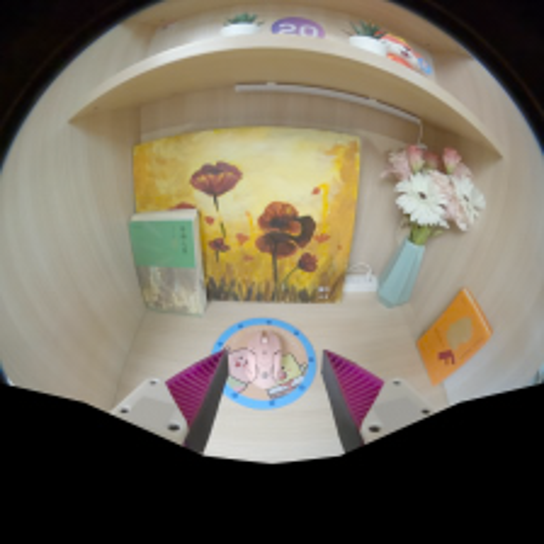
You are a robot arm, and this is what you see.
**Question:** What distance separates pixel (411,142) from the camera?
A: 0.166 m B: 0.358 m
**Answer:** B

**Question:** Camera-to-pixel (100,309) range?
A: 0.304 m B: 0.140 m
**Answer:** A

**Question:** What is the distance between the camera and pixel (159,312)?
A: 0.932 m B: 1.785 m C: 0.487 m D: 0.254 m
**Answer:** C

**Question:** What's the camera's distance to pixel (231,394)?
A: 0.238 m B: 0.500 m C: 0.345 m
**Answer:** C

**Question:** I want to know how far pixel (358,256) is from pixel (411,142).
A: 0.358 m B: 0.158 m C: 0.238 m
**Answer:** A

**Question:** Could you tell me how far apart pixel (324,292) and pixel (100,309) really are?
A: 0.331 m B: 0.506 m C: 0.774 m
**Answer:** B

